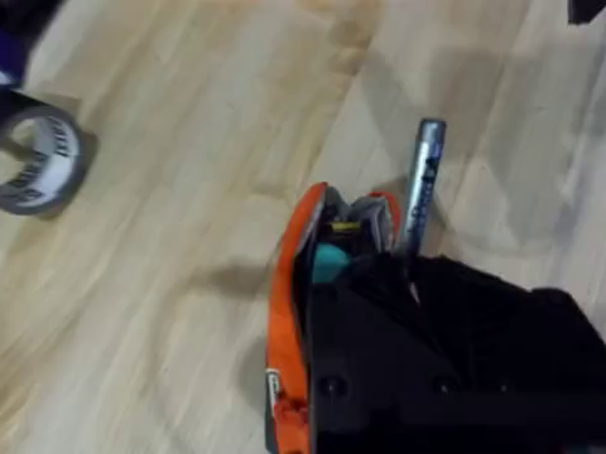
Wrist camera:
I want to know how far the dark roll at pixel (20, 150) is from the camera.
423 millimetres

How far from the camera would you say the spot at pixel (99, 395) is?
390 millimetres

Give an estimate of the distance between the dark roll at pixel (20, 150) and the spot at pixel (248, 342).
274 millimetres

